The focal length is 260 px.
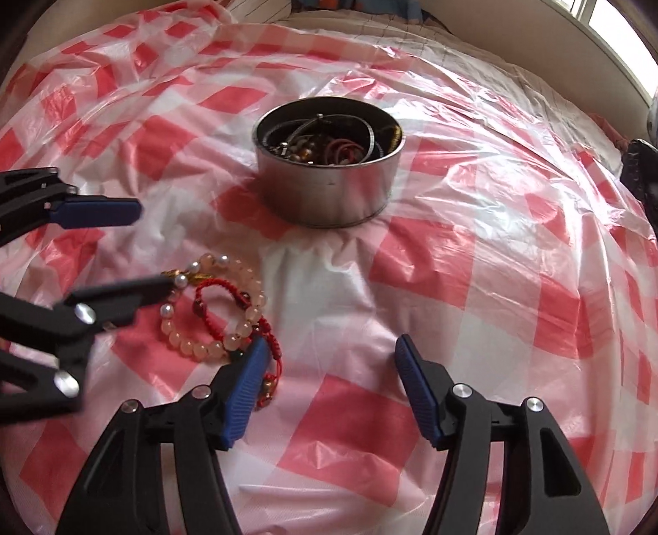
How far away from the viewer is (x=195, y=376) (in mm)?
108

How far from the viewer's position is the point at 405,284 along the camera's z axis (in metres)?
0.130

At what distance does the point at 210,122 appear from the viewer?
0.634ft

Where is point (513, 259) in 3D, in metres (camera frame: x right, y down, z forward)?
(0.123, -0.007, 0.142)

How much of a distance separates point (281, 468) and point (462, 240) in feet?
0.520

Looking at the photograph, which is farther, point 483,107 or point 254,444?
point 483,107

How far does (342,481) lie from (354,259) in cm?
11.2

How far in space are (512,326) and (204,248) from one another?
7.32 inches

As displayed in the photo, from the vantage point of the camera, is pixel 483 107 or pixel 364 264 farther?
pixel 483 107

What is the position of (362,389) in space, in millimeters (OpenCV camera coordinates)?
(15, 56, 110)

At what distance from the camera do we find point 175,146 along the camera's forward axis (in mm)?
160

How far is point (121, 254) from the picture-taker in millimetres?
128

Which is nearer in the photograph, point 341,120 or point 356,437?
point 356,437

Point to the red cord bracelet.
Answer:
(233, 307)

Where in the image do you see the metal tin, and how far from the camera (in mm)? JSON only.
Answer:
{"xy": [328, 170], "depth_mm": 127}

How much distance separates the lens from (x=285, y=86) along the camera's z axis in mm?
236

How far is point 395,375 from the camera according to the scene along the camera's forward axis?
0.369ft

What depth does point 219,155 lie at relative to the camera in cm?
17.8

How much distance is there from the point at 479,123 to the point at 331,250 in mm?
276
